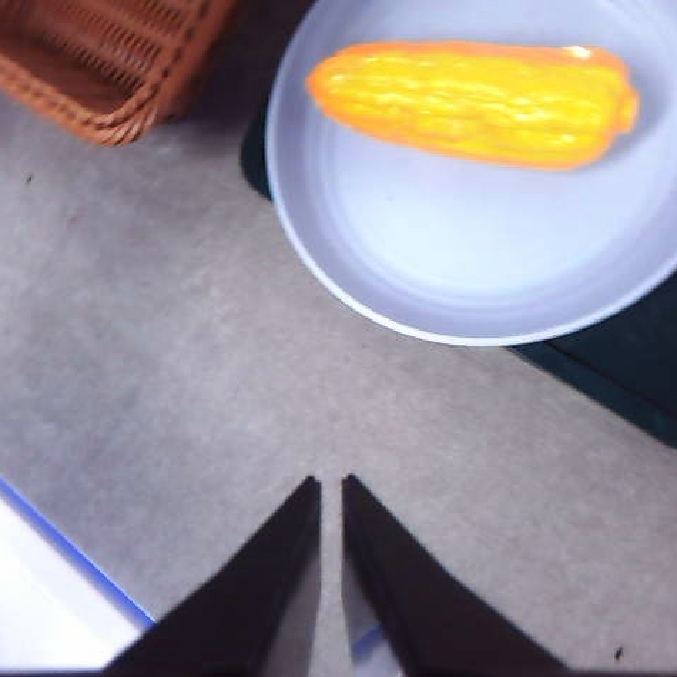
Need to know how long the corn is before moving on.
around 14cm
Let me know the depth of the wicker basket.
around 36cm
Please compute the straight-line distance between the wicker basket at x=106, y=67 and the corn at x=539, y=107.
around 24cm
